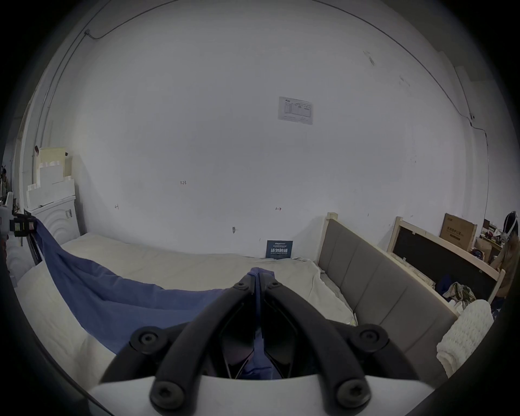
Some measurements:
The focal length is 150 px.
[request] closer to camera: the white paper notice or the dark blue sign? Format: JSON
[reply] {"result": "white paper notice"}
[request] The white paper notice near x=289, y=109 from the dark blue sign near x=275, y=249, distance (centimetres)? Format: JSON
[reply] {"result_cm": 93.1}
